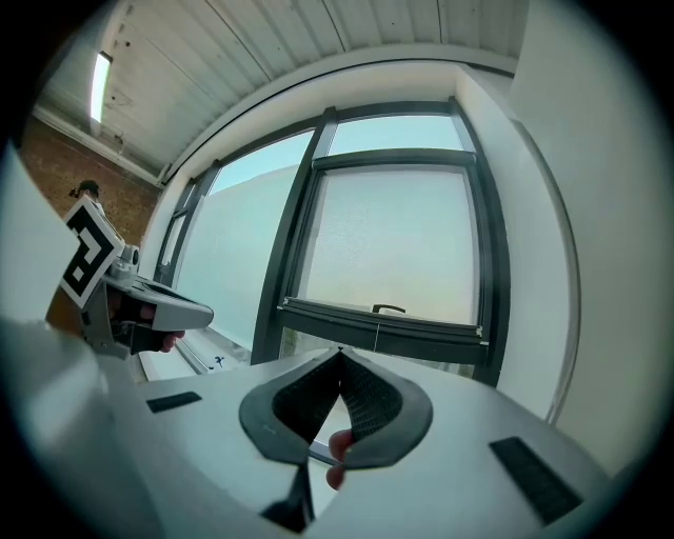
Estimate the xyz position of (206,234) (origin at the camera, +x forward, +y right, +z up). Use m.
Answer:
(1.235, -1.265, 0.345)

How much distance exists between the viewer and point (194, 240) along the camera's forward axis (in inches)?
52.37

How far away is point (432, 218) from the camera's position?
2.082 feet

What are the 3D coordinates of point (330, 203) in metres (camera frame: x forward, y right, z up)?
(0.822, -0.054, 0.361)

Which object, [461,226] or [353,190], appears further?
[353,190]

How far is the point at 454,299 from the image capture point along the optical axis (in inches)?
21.08

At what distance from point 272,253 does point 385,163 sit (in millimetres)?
711

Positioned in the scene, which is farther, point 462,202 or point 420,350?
point 462,202

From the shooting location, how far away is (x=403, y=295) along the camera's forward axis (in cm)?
60.3

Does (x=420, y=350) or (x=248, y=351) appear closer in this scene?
(x=420, y=350)

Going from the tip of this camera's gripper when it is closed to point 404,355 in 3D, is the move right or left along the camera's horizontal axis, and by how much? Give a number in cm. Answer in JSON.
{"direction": "right", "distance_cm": 23.2}

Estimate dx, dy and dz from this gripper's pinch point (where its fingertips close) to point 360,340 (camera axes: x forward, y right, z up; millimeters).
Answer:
(448, 82, -205)

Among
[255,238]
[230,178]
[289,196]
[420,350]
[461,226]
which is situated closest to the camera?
[420,350]

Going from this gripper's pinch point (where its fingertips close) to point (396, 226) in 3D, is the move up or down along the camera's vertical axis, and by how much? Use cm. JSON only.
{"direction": "up", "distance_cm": 24.9}

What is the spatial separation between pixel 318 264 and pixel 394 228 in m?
0.39

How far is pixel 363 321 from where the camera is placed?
0.56m

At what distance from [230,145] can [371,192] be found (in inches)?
73.29

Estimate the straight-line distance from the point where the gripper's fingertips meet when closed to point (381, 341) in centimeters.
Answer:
49.4

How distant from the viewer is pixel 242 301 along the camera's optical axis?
870 mm

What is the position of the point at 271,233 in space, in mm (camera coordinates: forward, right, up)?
(894, -412, 223)

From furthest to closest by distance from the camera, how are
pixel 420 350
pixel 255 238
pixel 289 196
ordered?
1. pixel 255 238
2. pixel 289 196
3. pixel 420 350

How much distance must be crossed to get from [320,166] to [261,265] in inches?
25.63

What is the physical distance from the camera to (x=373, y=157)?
683mm

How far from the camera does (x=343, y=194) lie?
81.0 centimetres

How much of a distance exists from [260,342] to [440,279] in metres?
0.81

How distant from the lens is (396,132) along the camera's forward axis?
80.4 centimetres

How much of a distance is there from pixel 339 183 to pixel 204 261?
1290 millimetres
